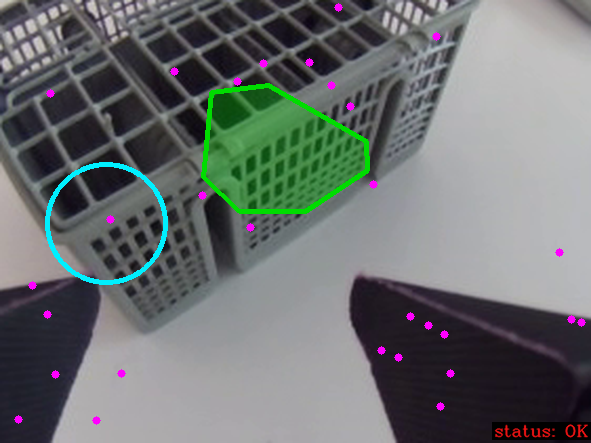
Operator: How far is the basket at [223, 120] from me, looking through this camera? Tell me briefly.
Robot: In camera coordinates, the basket at [223, 120] has a depth of 16.8 centimetres.
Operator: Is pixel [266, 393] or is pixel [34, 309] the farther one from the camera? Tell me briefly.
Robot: From the camera's viewpoint, the farther of pixel [266, 393] and pixel [34, 309] is pixel [266, 393].
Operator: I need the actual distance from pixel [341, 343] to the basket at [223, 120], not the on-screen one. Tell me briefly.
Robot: Straight-line distance, pixel [341, 343] to the basket at [223, 120]: 13.4 centimetres.
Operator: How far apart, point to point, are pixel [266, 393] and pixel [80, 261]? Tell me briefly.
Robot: The distance from pixel [266, 393] to pixel [80, 261] is 12.0 centimetres.
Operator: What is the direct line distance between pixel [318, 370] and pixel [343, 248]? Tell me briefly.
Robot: The distance of pixel [318, 370] from pixel [343, 248] is about 7.1 centimetres.
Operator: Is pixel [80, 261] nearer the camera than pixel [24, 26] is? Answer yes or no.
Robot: yes
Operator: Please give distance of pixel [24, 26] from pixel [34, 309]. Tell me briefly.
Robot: The estimated distance from pixel [34, 309] to pixel [24, 26] is 17.8 centimetres.
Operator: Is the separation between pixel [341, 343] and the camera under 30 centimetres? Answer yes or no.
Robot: yes
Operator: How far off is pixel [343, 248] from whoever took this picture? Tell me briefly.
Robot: The camera is separated from pixel [343, 248] by 26.9 centimetres.
